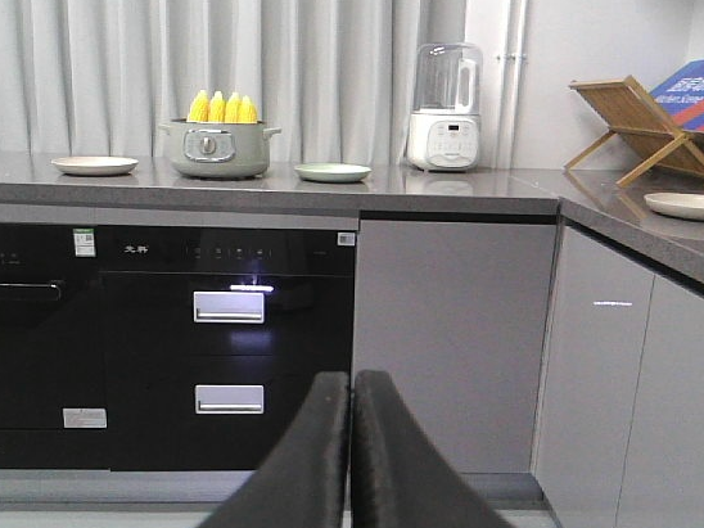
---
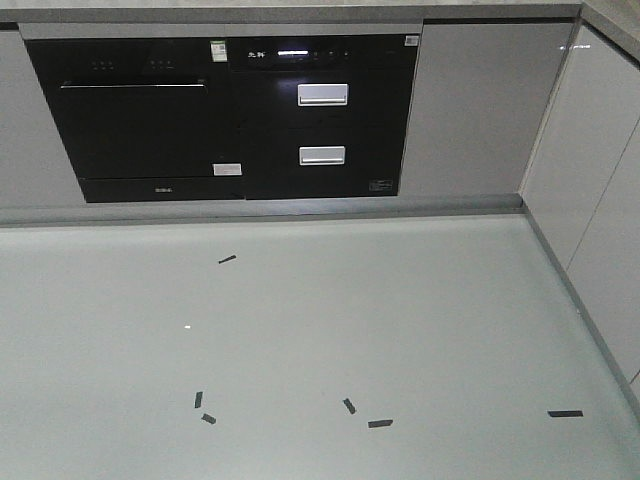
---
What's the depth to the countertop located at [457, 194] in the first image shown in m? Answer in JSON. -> {"value_m": 1.5}
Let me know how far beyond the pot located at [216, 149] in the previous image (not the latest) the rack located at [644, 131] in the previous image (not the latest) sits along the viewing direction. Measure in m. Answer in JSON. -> {"value_m": 0.2}
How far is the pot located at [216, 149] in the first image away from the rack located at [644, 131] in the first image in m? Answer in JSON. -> {"value_m": 1.1}
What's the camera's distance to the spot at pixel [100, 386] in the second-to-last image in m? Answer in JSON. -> {"value_m": 1.5}
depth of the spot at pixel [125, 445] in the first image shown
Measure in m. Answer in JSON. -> {"value_m": 1.6}
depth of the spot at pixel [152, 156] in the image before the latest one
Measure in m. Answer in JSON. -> {"value_m": 2.0}
